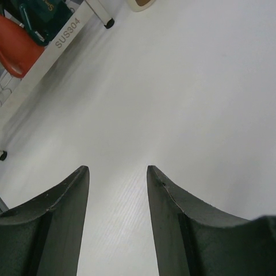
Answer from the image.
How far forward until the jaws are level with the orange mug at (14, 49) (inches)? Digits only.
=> 12.8
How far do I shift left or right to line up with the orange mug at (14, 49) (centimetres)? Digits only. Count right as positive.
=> -20.2
